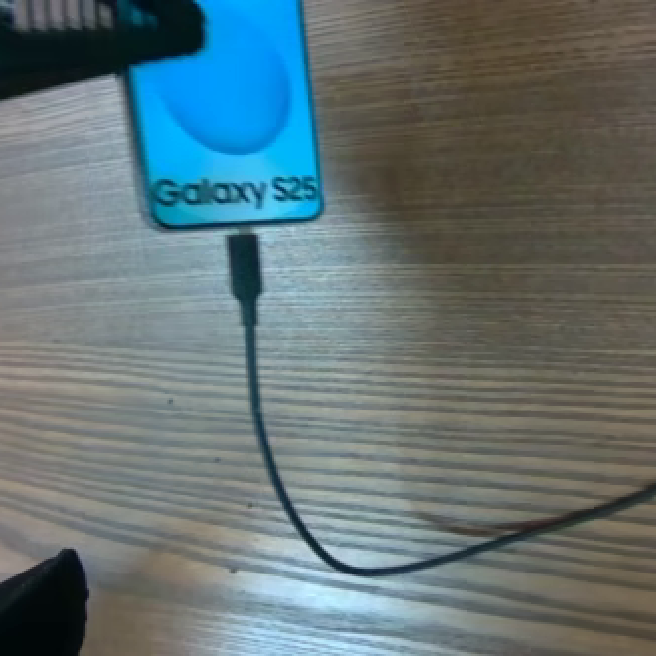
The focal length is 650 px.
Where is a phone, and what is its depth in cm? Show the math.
Position in the image: (219, 100)
Edges: (132, 122), (312, 104)
Apparent size = sqrt((312 - 132)^2 + (122 - 104)^2) = 181 px
Real size: about 6.3 cm
Distance = focal length * real size / apparent size = 650 * 6.3 / 181 = 22.6 cm
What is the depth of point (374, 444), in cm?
31.8
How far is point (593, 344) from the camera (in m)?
0.279
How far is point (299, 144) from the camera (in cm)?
23.6
